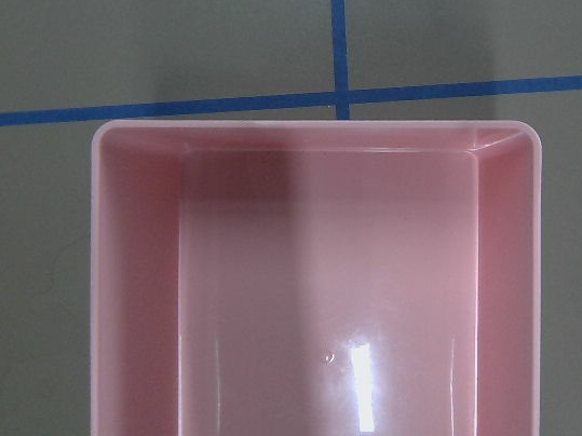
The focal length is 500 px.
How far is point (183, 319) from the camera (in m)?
0.373
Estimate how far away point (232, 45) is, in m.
0.374
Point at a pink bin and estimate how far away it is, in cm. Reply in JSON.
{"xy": [303, 278], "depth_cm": 36.8}
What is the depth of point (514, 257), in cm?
29.2
